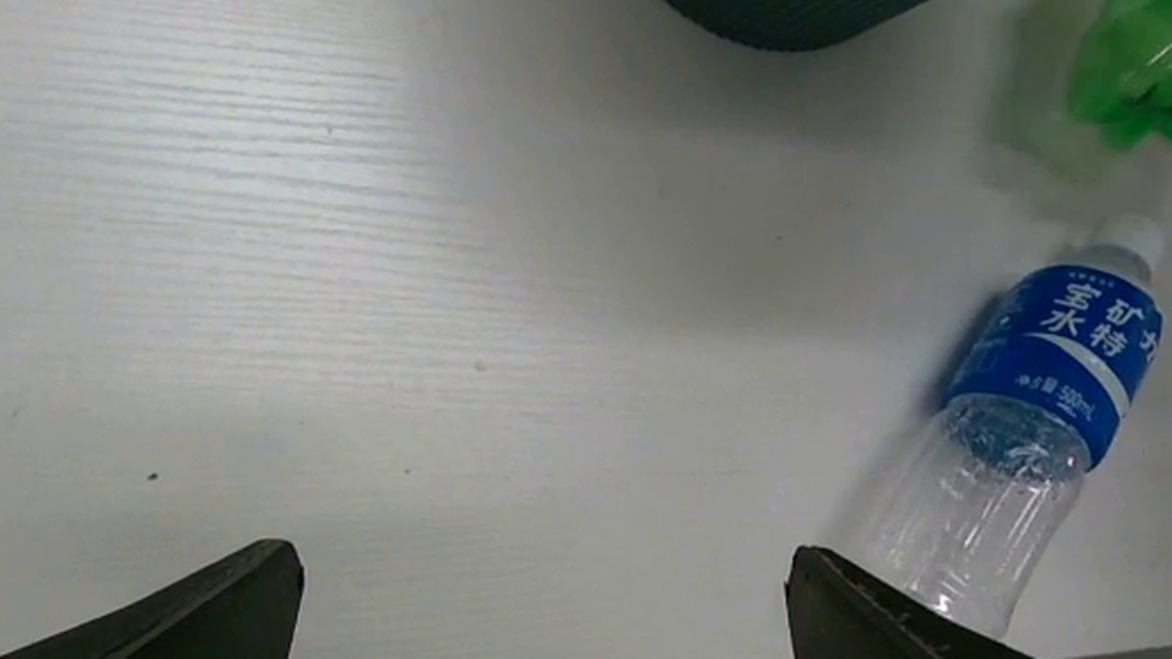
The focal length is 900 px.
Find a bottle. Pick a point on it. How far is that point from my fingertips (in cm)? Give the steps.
Where the fingertips would meet: pixel (539, 563), depth ~ 14.9 cm
Bottle: pixel (959, 523), depth ~ 37.7 cm
Forward = object depth - fingertip depth = 37.7 - 14.9 = 22.8 cm
Right of the fingertips ~ 17.0 cm
Down from the fingertips ~ 0.9 cm
Straight-line distance = sqrt(forward**2 + right**2 + down**2) = sqrt(22.8**2 + 17.0**2 + 0.9**2) = 28.5 cm
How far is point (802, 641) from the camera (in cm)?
14.1
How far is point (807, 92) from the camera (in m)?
0.349
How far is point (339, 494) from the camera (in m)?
0.302
